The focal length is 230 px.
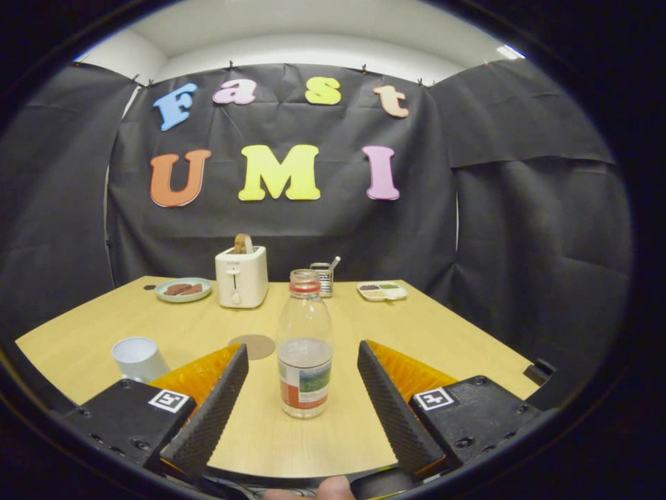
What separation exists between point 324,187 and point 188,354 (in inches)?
32.74

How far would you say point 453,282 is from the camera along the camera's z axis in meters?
1.038

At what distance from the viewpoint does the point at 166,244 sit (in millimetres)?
820

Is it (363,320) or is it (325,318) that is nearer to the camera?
(325,318)

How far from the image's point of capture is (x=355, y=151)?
0.937 metres

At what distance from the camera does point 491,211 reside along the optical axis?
826 millimetres

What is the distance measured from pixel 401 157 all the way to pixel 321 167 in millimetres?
380

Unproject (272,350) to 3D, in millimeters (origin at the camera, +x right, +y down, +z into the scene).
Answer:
(-105, 209, 365)

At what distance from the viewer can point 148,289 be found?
607 mm

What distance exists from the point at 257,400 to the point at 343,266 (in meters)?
0.735

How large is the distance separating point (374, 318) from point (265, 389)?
326 mm

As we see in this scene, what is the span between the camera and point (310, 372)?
0.189 meters

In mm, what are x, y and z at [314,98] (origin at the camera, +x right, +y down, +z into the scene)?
(-58, -901, 926)

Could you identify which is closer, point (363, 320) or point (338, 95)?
point (363, 320)

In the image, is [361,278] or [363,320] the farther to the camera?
[361,278]

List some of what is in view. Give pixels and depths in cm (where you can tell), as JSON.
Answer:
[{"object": "light wooden table", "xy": [142, 326], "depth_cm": 37.0}, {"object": "white ceiling", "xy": [295, 35]}]

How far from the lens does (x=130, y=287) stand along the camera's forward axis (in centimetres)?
60.8

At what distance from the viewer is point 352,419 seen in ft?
0.697
